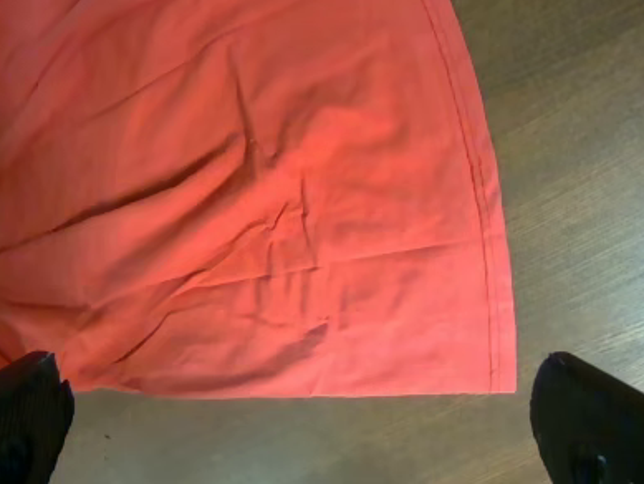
sideways move needed to align with the red fabric at (164, 159), in cm?
left by 11.3

how much further forward from the jaw tips to the red fabric at (164, 159)
Measure in cm. Number only.
33.9

